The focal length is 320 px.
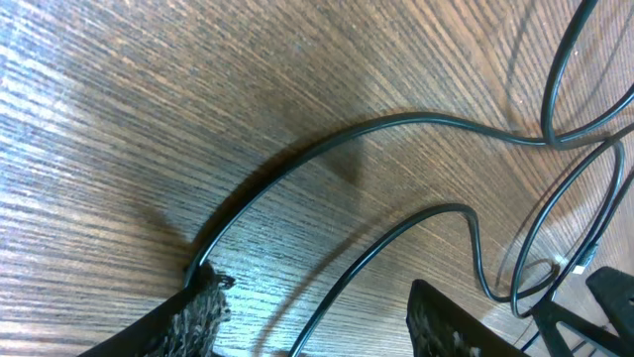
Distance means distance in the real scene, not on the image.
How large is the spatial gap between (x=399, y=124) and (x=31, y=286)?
0.11 metres

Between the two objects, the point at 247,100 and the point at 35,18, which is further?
the point at 247,100

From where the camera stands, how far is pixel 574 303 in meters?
0.31

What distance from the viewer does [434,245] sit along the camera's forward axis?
146 mm

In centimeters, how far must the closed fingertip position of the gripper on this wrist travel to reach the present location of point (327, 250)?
2.1

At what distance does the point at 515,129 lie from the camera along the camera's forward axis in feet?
0.45

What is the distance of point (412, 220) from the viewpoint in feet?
0.42

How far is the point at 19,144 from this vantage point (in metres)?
0.06

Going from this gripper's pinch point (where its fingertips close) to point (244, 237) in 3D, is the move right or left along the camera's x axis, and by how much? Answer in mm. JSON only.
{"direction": "left", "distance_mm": 21}

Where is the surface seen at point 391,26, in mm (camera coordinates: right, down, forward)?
(20, -42, 88)

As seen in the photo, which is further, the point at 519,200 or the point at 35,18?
the point at 519,200

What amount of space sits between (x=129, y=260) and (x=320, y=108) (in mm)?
64

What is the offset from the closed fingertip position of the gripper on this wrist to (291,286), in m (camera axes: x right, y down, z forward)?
(-0.008, 0.004, 0.018)

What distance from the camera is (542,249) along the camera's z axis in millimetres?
212

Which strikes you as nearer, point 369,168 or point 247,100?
point 247,100

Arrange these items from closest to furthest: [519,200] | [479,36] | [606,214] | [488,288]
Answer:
[479,36], [519,200], [488,288], [606,214]

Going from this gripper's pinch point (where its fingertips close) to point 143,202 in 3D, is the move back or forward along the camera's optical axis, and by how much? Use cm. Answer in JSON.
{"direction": "back", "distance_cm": 1.8}

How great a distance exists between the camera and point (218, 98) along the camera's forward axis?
2.96 inches

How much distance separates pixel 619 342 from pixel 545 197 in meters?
0.11

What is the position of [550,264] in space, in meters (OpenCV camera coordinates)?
(0.169, 0.062, 0.232)

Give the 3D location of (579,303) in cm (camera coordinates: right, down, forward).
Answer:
(26.5, 12.6, 32.3)

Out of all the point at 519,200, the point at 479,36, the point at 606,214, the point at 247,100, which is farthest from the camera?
the point at 606,214

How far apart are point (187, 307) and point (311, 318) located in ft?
0.21

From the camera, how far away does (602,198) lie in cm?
22.5

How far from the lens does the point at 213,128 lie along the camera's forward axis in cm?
7.7

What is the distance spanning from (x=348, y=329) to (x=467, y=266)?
0.243ft

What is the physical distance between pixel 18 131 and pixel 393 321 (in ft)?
0.52
